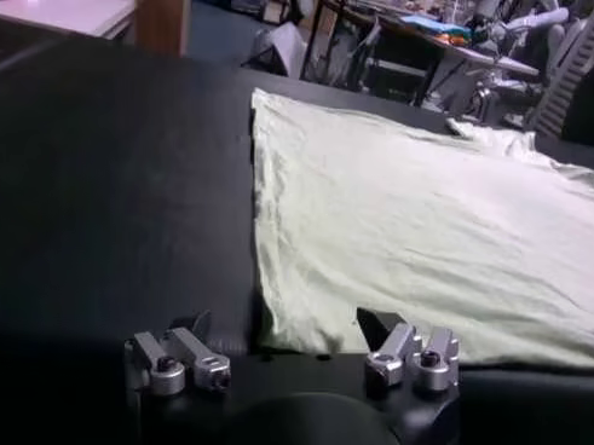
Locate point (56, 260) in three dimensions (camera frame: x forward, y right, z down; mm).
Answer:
(245, -155, 25)

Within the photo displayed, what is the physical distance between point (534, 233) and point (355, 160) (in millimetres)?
208

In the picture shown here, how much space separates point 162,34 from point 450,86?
2922 millimetres

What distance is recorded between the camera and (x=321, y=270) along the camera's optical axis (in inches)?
11.79

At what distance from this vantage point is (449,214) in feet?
1.404

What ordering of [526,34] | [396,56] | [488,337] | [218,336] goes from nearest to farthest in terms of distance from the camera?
[218,336]
[488,337]
[526,34]
[396,56]

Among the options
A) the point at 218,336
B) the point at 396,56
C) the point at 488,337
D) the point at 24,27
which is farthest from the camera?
the point at 396,56

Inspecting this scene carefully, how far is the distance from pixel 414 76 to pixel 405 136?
143.92 inches

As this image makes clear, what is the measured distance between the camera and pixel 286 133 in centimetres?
48.9

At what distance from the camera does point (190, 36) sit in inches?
160.26

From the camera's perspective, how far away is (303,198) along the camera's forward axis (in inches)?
14.75

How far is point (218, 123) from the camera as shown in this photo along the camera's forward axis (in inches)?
18.67

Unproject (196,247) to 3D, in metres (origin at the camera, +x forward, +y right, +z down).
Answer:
(0.290, -0.075, 0.018)

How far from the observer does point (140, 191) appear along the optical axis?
0.326 m

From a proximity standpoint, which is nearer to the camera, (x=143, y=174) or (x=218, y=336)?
(x=218, y=336)

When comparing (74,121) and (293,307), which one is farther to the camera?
(74,121)

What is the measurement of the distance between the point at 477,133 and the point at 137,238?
61.4cm

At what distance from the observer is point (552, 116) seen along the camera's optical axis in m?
1.534

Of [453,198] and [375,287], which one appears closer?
[375,287]

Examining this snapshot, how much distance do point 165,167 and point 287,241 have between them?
0.143 meters

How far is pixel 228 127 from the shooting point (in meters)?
0.472

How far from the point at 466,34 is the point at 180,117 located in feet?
6.124

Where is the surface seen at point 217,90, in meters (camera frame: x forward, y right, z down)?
(0.562, -0.115, -0.189)
